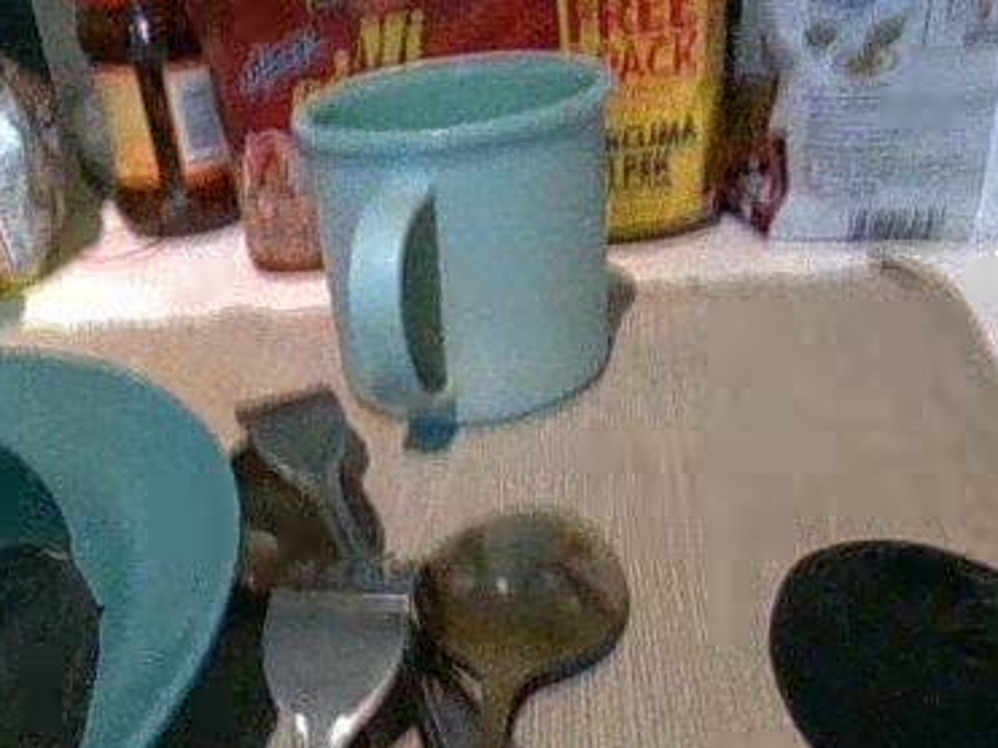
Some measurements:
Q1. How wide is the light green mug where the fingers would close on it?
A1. Approximately 0.07 metres.

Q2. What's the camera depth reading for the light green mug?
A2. I'd say 0.24 metres.

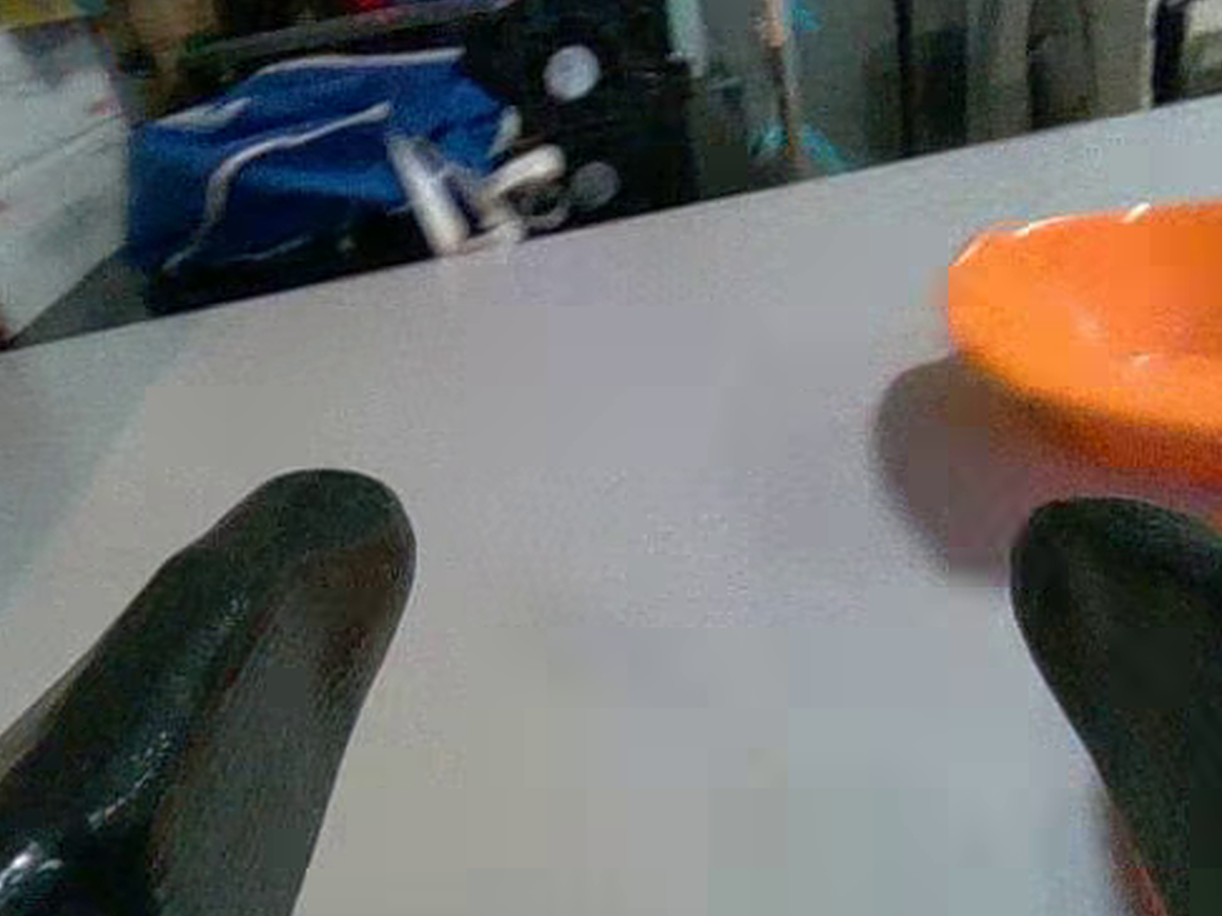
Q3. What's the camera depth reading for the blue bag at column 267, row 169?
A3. I'd say 0.74 metres.

